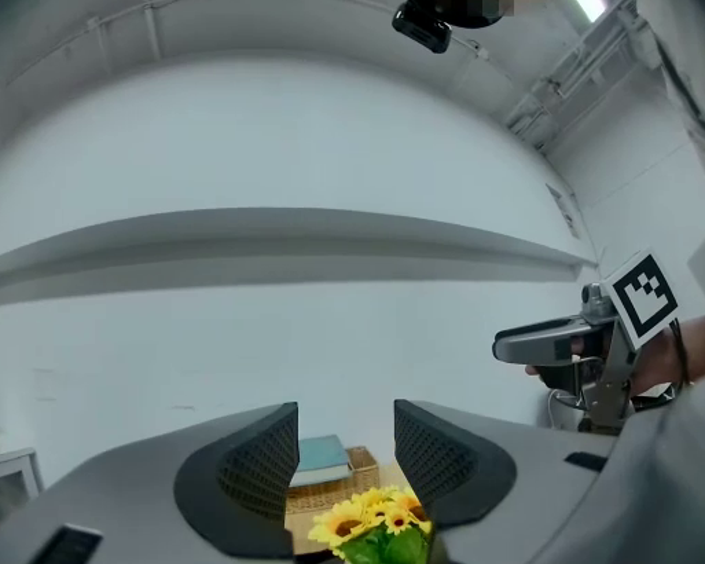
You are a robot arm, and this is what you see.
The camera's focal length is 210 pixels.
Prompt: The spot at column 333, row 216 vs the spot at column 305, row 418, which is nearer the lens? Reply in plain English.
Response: The closer one is the spot at column 305, row 418.

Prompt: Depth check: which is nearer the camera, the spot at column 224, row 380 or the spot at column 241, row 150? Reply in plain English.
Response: I'd say the spot at column 224, row 380.

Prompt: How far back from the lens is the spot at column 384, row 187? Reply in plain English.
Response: Somewhere near 66.1 cm.

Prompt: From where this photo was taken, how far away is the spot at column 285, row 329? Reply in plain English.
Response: Close to 56.7 cm.

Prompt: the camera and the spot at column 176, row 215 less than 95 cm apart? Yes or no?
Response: yes

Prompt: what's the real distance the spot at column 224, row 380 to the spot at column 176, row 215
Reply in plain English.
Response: 47.0 cm or so.

